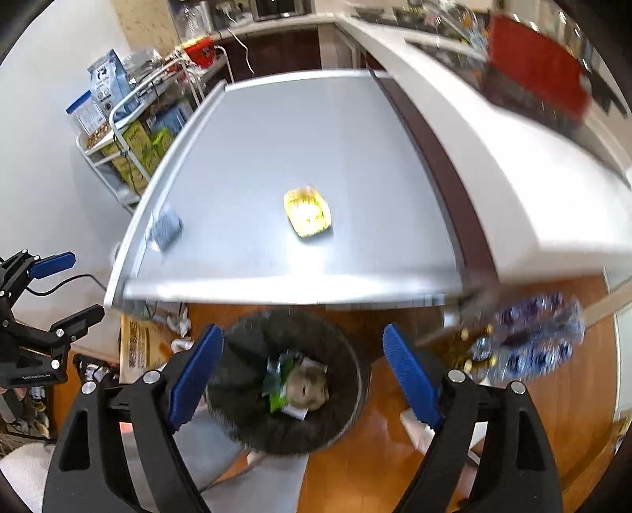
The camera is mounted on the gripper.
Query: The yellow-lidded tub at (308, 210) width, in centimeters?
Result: Close to 4.0 cm.
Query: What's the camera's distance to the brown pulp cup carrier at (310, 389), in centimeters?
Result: Depth: 51.3 cm.
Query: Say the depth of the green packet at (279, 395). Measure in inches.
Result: That's 20.4 in.
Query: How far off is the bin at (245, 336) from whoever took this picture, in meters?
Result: Roughly 0.454 m.
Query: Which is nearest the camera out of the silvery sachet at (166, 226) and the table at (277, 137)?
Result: The silvery sachet, it seems.
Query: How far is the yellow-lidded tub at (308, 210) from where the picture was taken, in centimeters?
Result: Roughly 22.8 cm from the viewpoint.
